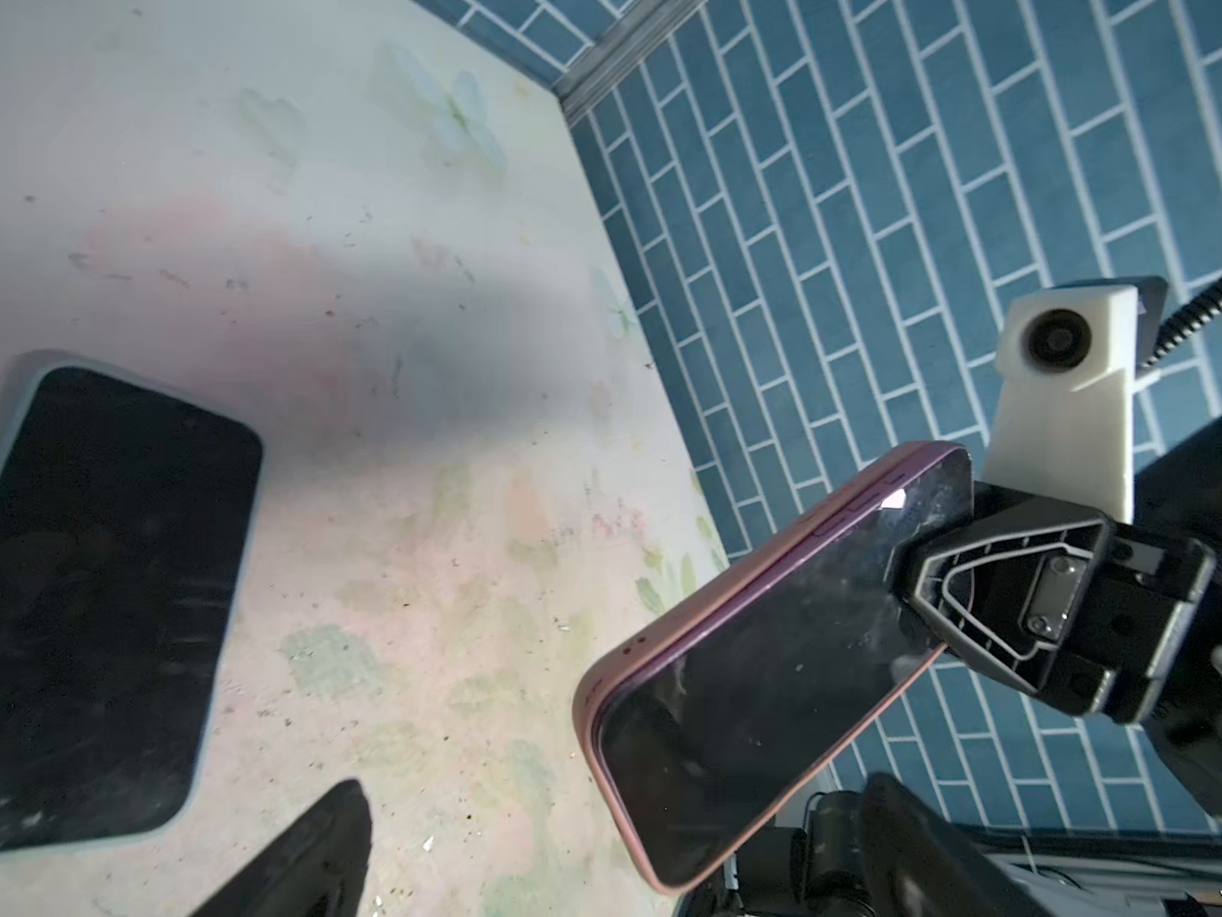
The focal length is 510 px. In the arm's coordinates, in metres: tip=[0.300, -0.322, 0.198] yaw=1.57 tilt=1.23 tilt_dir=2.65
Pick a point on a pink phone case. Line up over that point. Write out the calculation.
Pink phone case: pixel (745, 581)
Where the gripper would land: (204, 813)
Offset right in the image: about 0.033 m
Offset up in the image: about 0.045 m
Image right, in the arm's axes = (cos(yaw), sin(yaw)) = (cos(1.57), sin(1.57)) = (0.001, 1.000)
Image up, in the arm's axes = (-sin(yaw), cos(yaw)) = (-1.000, 0.001)
Move = offset right * image right + offset up * image up = 0.033 * (0.001, 1.000) + 0.045 * (-1.000, 0.001) = (-0.045, 0.033) m
New position = tip + move = (0.300, -0.322) + (-0.045, 0.033) = (0.255, -0.289) m
Distance to move = sqrt((-0.045)^2 + 0.033^2) = 0.056 m
Lined up before the move (within 0.02 m)? 0.056 >= 0.02, so no
